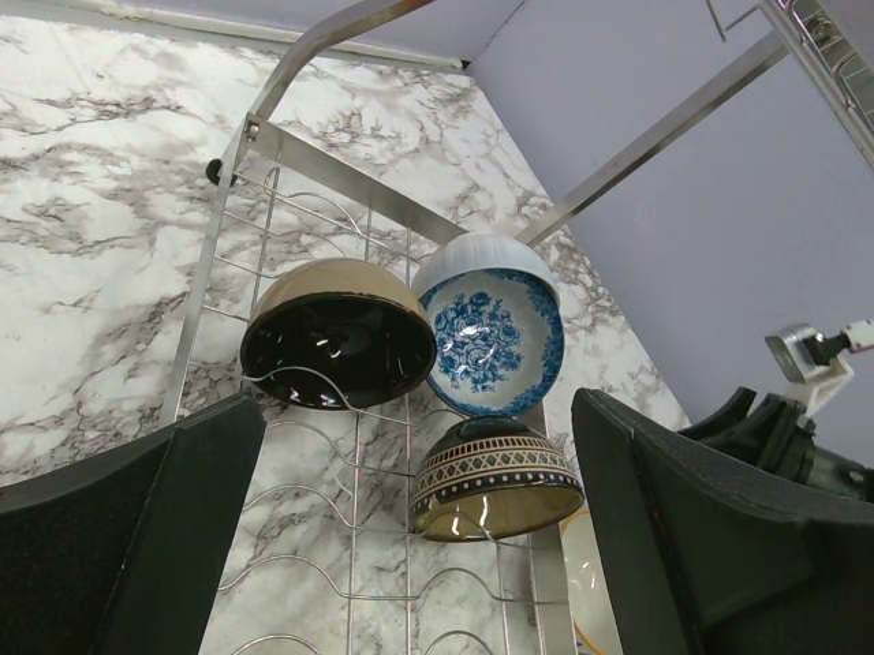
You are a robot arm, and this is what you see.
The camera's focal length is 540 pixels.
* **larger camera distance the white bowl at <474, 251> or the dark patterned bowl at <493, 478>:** white bowl
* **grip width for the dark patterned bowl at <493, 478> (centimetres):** 9.4
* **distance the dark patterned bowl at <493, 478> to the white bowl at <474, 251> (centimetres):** 15.9
